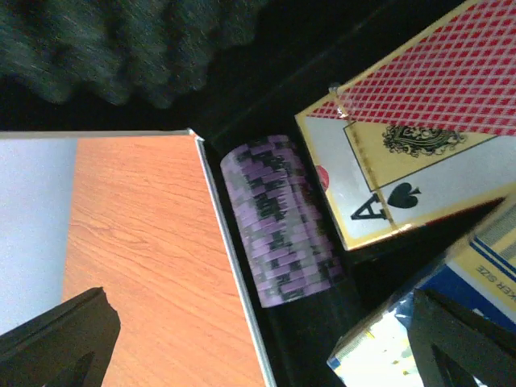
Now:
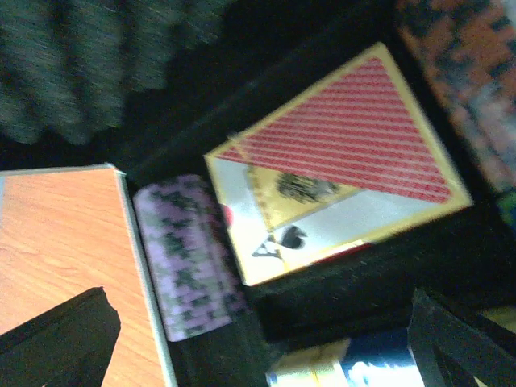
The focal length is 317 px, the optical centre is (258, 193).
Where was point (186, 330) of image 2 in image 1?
[283, 294]
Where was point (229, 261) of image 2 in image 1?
[323, 225]
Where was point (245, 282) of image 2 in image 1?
[344, 246]
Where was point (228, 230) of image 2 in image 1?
[323, 191]
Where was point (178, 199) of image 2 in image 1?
[269, 159]
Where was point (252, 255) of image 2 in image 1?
[352, 216]
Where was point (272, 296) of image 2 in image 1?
[374, 262]
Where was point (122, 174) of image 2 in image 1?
[202, 141]
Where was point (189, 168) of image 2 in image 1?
[278, 129]
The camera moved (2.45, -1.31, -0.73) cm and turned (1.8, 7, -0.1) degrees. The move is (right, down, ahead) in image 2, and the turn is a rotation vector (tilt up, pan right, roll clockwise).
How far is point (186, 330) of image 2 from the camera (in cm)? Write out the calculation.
Match in image 1: (283, 294)
Lens distortion: small
With the camera's turn undone = (283, 294) rotated by (-1.8, -7, 0.1) degrees = (244, 305)
Shift in x = 244 − 186 = 58 px
Pixels from centre = 244 − 258 = -14 px
Depth = (focal length × move right − pixels from centre × move ahead) / shift = (317 × 2.45 − (-14) × (-0.73)) / 58 = (776.65 − 10.22) / 58 = 766.43 / 58 = 13.2 cm
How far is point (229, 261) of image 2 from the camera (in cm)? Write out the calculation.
Match in image 1: (323, 225)
Lens distortion: small
With the camera's turn undone = (323, 225) rotated by (-1.8, -7, 0.1) degrees = (284, 235)
Shift in x = 284 − 229 = 55 px
Pixels from centre = 284 − 258 = 26 px
Depth = (focal length × move right − pixels from centre × move ahead) / shift = (317 × 2.45 − 26 × (-0.73)) / 55 = (776.65 − (-18.98)) / 55 = 795.63 / 55 = 14.5 cm
